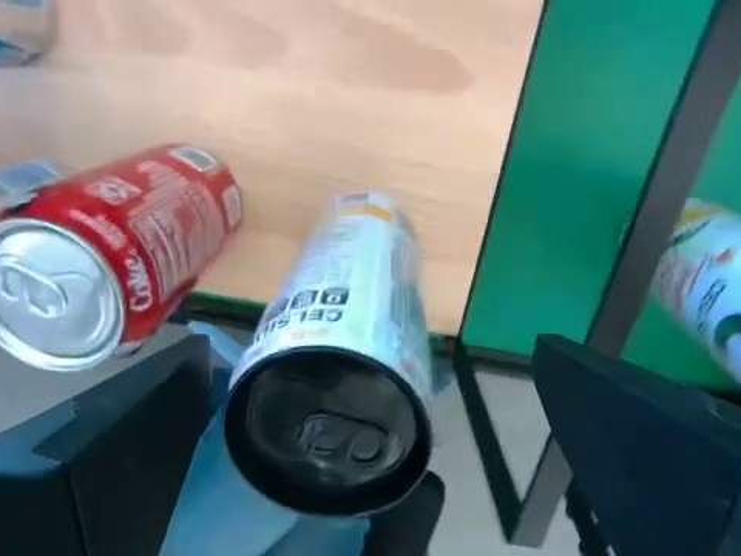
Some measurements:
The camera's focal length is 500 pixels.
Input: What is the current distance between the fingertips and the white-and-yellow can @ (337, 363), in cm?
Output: I'd put it at 2.3cm.
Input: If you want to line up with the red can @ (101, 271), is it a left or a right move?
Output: Left, as far as I can tell.
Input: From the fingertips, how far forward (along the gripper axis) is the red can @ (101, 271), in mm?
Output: 49mm ahead.
